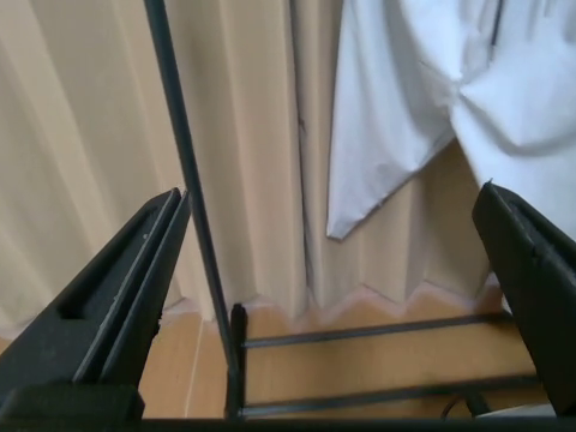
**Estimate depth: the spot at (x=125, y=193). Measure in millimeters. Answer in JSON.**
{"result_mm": 810}

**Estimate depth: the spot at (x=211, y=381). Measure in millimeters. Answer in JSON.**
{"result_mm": 893}

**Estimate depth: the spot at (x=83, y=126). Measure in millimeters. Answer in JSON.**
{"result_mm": 704}

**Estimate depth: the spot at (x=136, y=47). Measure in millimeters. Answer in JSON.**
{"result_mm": 640}

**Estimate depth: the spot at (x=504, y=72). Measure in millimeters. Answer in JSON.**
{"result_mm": 496}

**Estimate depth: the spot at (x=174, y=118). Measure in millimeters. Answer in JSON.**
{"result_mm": 529}

